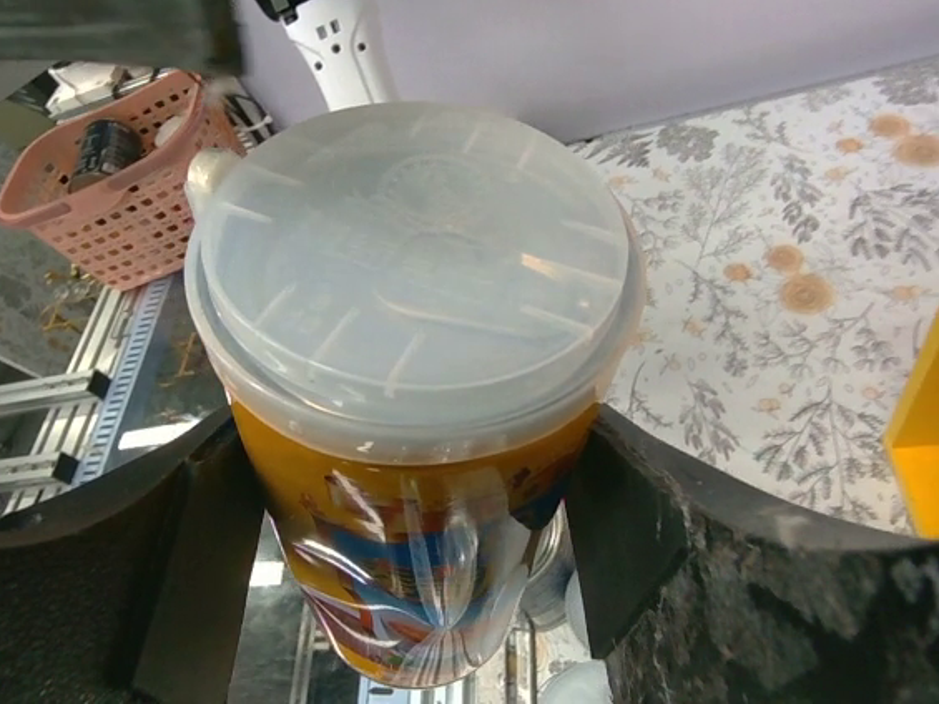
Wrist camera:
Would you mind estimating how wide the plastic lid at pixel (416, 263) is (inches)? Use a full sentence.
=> Side to side, the width of the plastic lid at pixel (416, 263) is about 2.3 inches.
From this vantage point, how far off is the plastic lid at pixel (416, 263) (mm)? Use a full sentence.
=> The camera is separated from the plastic lid at pixel (416, 263) by 85 millimeters.
